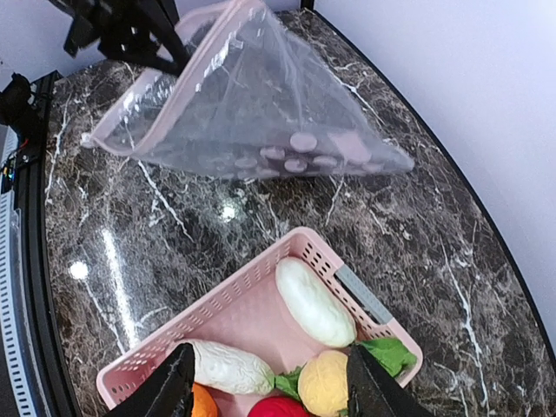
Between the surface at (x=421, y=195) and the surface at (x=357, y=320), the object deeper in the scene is the surface at (x=421, y=195).
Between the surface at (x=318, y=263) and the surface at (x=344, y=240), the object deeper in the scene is the surface at (x=344, y=240).
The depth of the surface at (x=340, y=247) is 15.9 inches.
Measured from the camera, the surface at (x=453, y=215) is 16.8 inches away.
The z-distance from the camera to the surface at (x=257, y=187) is 17.3 inches.
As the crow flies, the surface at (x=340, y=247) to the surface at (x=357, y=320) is 4.2 inches.
